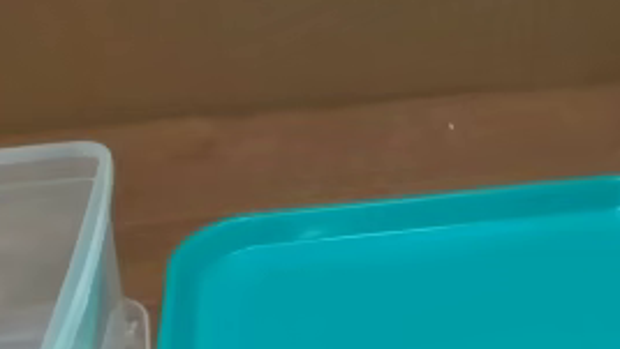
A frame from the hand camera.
**Between the spot at (371,290) and the spot at (274,8), which is at greater depth?
A. the spot at (371,290) B. the spot at (274,8)**
B.

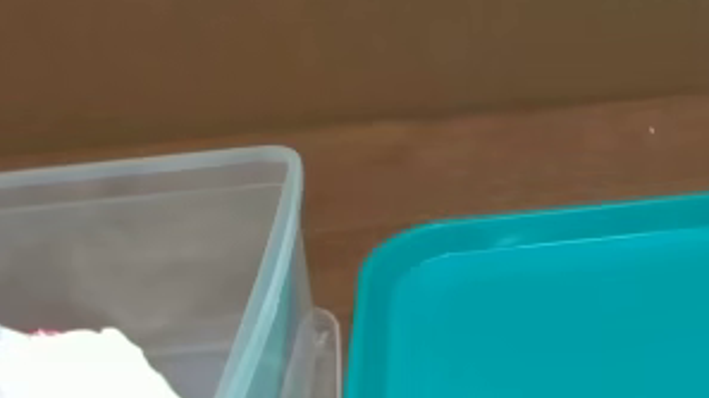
**Between the spot at (68,60) and the spot at (402,249), which is at greater depth?
A. the spot at (68,60) B. the spot at (402,249)**
A.

